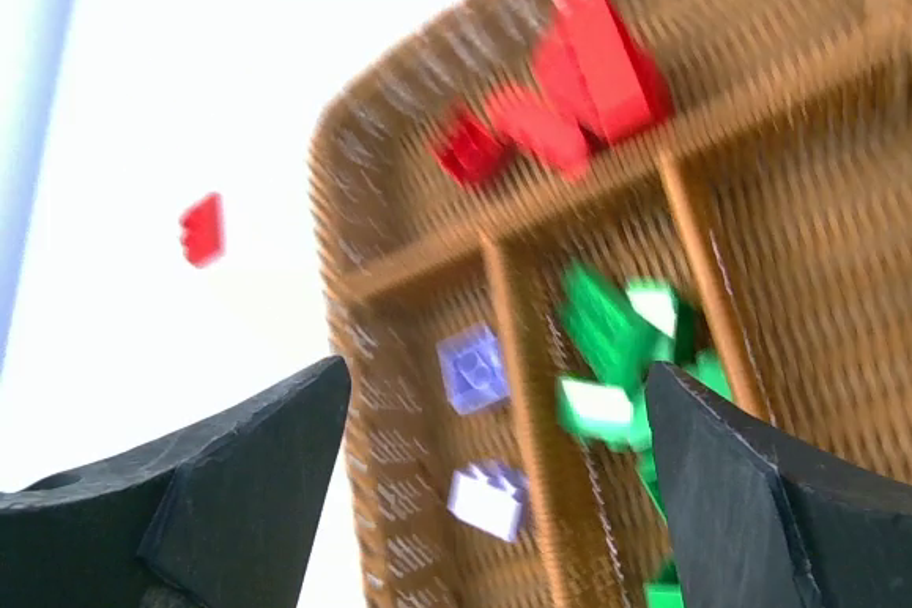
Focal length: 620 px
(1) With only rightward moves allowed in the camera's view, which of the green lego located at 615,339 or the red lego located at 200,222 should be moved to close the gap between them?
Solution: The red lego
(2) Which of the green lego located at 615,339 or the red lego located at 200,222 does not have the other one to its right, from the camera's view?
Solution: The green lego
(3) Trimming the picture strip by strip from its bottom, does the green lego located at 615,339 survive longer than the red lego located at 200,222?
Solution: No
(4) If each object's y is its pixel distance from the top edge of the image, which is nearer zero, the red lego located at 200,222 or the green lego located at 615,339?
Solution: The red lego
